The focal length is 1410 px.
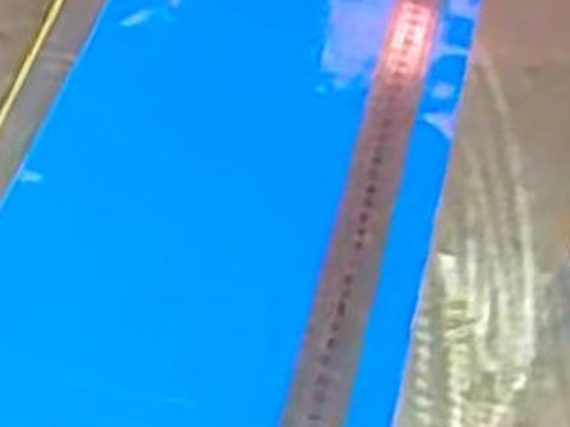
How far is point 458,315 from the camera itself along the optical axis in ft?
2.086

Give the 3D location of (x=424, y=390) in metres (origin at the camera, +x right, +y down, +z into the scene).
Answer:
(0.060, 0.076, 0.611)

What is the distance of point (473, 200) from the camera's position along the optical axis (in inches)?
26.74

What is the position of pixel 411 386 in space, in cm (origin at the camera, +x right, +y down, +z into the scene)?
(5.5, 7.5, 61.4)

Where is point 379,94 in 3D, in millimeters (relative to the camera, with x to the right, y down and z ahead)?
(53, -66, 785)

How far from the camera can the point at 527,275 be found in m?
0.650

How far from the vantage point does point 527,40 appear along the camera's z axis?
765 mm

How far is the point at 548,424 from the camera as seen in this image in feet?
1.955

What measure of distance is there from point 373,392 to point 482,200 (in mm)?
126

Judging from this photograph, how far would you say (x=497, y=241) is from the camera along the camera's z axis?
2.177 feet

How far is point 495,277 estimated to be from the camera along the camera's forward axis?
2.135ft

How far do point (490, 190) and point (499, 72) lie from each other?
8.9 cm

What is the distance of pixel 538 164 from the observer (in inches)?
27.58

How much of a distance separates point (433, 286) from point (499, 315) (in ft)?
0.108

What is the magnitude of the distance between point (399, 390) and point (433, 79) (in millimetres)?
226

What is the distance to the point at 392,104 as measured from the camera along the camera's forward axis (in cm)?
76.5

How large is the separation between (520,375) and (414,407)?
1.92 inches
